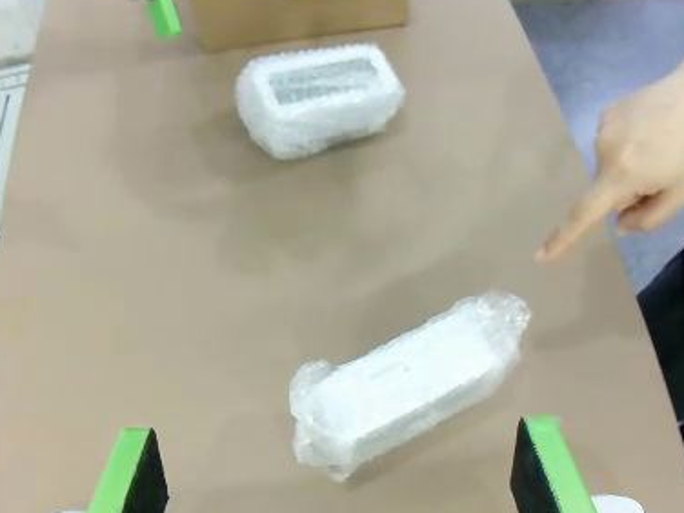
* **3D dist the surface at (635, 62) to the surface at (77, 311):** 201.2 cm
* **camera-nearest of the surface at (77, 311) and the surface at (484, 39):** The surface at (77, 311)
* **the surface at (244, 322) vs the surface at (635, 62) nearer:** The surface at (244, 322)
